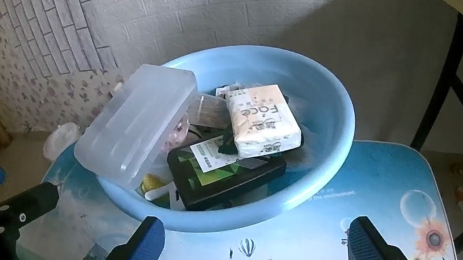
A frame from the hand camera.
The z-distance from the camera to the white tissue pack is 17.7cm.
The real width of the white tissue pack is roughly 4.4cm.
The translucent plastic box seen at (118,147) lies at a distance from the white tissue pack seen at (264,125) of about 10.7cm.
